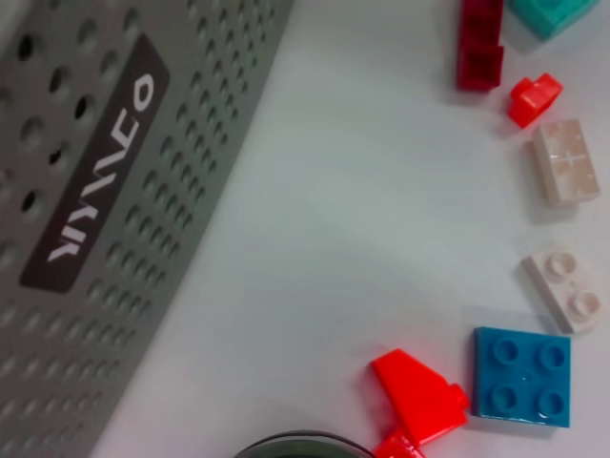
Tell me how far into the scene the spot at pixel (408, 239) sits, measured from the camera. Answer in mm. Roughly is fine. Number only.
227
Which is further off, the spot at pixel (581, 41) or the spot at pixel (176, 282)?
spot at pixel (581, 41)
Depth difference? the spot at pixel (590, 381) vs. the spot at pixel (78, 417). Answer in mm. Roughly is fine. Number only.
40
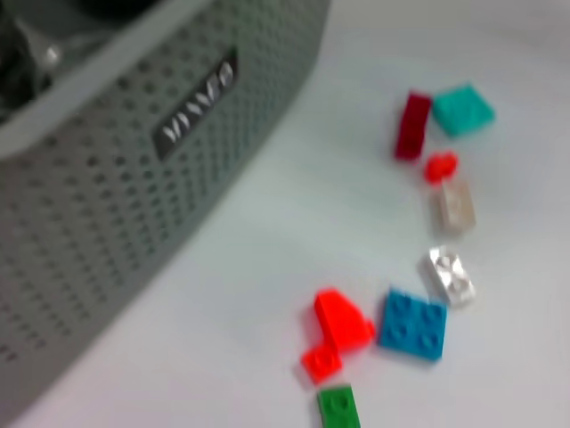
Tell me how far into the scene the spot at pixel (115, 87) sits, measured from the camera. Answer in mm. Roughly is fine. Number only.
174
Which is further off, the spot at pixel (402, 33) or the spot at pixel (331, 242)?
spot at pixel (402, 33)
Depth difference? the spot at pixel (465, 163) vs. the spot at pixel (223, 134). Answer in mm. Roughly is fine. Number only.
86
